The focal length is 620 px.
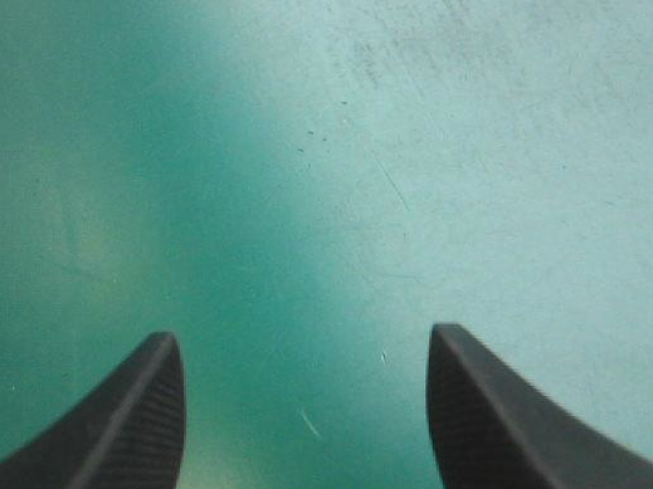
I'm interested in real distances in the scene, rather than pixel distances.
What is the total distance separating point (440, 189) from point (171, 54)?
0.217 m

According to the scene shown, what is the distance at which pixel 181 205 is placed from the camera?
0.400 meters

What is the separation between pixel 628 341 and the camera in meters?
0.329

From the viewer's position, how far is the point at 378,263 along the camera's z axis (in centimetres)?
36.5

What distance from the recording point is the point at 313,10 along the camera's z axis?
1.394 ft

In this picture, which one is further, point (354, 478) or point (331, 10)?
point (331, 10)

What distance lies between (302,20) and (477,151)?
15.4cm

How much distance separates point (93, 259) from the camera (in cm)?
40.0

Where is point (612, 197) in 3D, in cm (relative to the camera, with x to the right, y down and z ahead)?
(15.7, -2.6, 35.2)

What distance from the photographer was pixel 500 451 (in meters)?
0.084

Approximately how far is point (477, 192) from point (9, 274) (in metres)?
0.305

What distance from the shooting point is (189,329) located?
37.4 cm

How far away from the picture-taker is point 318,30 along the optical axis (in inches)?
16.50

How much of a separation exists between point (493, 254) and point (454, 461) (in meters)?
0.260

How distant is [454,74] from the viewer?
39.1cm

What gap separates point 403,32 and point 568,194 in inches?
5.86

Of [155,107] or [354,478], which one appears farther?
[155,107]

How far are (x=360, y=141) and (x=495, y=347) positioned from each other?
5.75 inches

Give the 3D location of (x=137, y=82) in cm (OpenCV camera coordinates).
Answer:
(-13.5, -11.6, 43.5)

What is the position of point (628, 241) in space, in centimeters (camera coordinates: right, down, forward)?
(16.1, -0.2, 34.4)
